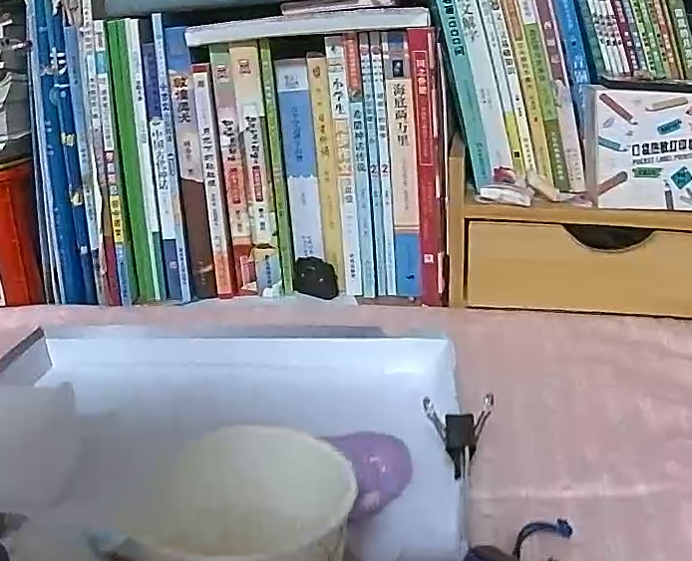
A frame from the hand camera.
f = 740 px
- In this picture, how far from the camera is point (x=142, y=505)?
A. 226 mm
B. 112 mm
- A
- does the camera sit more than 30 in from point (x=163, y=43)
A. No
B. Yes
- A
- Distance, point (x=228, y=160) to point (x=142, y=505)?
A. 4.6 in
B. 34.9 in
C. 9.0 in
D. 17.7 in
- D
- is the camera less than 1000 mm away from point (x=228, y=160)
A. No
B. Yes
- B
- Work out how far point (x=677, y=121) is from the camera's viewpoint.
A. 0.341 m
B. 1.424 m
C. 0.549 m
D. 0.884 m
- C
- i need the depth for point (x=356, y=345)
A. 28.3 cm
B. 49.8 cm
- B
